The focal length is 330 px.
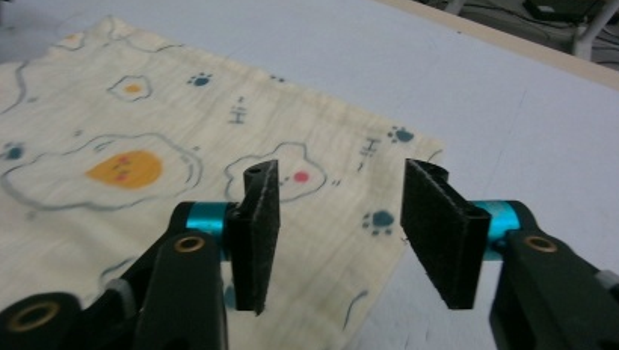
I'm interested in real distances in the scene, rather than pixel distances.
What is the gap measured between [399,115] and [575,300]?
0.604ft

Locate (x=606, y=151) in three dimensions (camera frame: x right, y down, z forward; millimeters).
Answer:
(196, -15, 217)

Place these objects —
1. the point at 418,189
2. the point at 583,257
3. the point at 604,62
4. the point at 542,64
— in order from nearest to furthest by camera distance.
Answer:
the point at 418,189, the point at 583,257, the point at 542,64, the point at 604,62

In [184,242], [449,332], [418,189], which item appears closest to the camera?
[184,242]

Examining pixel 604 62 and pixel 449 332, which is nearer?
pixel 449 332

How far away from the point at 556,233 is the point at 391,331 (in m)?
0.11

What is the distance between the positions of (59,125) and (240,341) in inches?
6.88

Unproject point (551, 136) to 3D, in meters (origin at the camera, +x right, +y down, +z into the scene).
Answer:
(0.164, -0.026, 0.222)

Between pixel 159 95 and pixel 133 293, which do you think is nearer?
pixel 133 293

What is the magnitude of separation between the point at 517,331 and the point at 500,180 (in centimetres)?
15.3

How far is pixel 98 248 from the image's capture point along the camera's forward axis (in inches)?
6.13

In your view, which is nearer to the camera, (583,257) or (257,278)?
(257,278)

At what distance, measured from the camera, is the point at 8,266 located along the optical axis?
148 mm

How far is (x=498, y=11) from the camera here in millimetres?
1710

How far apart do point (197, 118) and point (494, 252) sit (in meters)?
0.19

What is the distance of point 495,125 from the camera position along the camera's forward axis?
8.85 inches

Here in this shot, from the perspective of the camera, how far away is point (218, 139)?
0.20 metres

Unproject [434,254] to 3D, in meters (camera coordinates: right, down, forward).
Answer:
(0.033, 0.021, 0.086)

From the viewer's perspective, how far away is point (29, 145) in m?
0.19

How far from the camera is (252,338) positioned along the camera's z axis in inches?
5.36

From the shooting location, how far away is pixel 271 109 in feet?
0.73

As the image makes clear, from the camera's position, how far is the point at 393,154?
0.20 m

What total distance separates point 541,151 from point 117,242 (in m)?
0.26
